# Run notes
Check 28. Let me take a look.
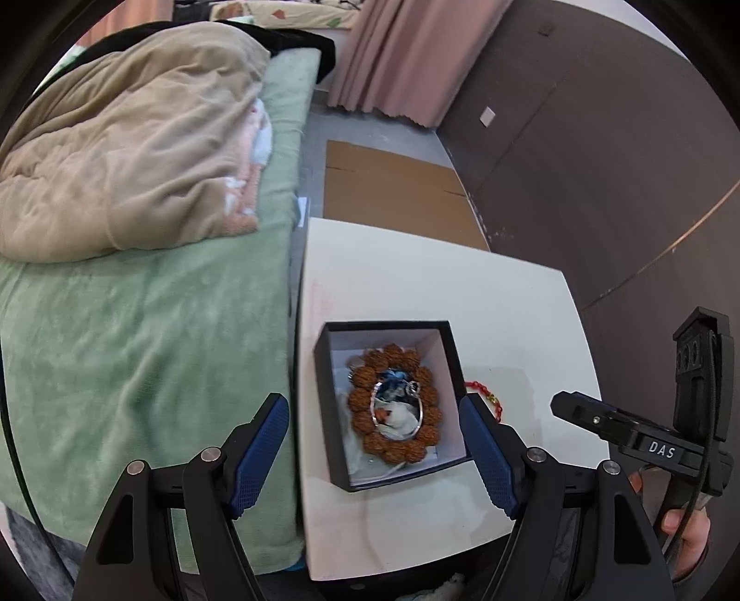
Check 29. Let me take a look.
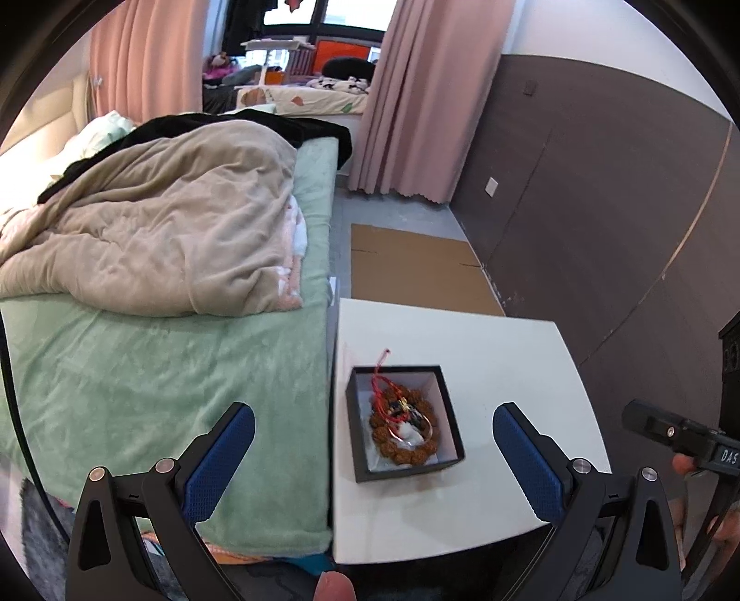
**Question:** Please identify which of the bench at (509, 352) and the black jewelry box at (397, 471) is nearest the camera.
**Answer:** black jewelry box

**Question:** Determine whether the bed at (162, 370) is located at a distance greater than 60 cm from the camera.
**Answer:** no

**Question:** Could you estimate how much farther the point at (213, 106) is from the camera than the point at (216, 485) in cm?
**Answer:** 106

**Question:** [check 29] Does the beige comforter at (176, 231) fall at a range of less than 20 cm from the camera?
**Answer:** no

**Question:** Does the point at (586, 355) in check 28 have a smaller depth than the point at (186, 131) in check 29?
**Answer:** yes

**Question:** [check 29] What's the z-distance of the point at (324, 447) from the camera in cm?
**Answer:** 30

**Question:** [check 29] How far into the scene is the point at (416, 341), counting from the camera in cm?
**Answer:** 42

